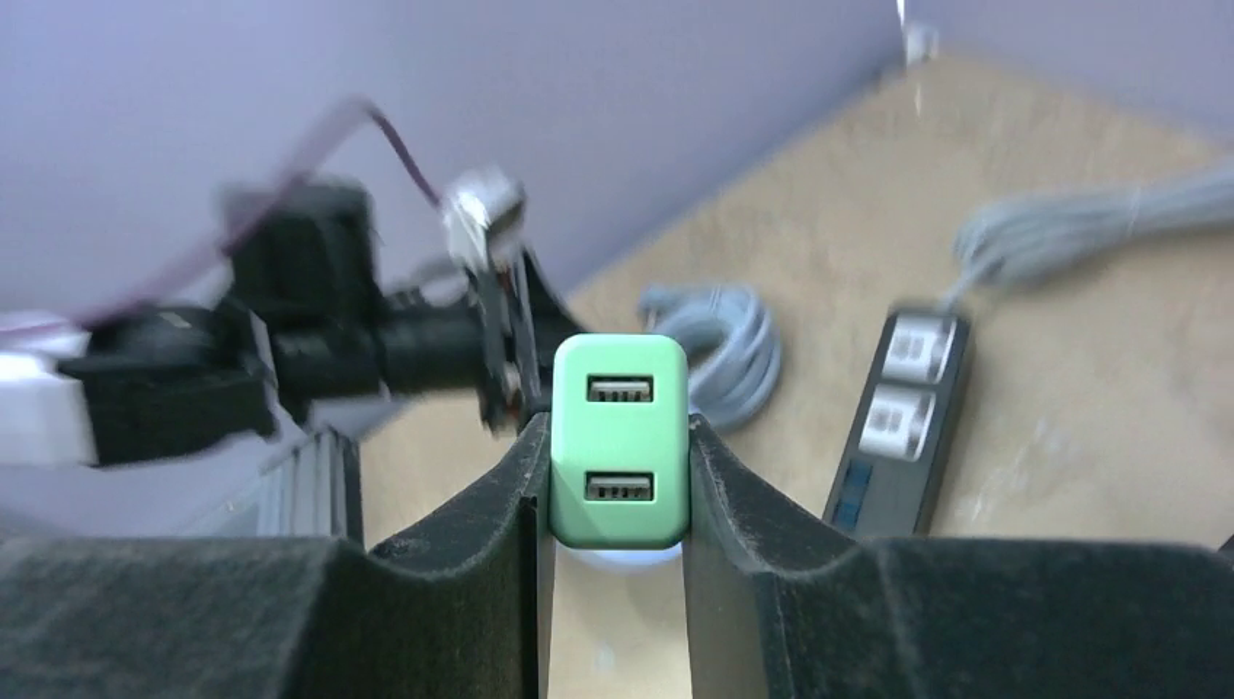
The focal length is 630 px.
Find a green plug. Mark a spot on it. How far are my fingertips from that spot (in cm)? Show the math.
Where the fingertips would meet: at (622, 425), depth ≈ 15.0 cm
Green plug: at (619, 487), depth ≈ 11.5 cm
Ahead = object depth − fingertip depth = 11.5 − 15.0 = -3.5 cm
Right of the fingertips ≈ 0.0 cm
Down from the fingertips ≈ 0.8 cm
Distance = √(ahead² + right² + down²) = √((-3.5)² + 0.0² + 0.8²) = 3.6 cm
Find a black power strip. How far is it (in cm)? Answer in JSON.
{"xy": [897, 450], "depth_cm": 35.1}
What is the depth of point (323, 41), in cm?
47.7
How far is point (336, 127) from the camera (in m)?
0.52
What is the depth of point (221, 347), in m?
0.31
